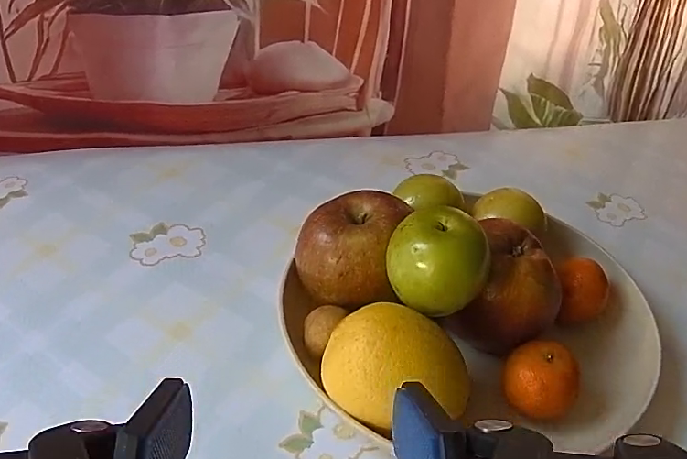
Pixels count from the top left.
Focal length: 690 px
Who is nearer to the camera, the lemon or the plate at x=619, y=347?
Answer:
lemon
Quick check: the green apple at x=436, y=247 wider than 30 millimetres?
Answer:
yes
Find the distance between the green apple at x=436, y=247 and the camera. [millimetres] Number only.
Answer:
276
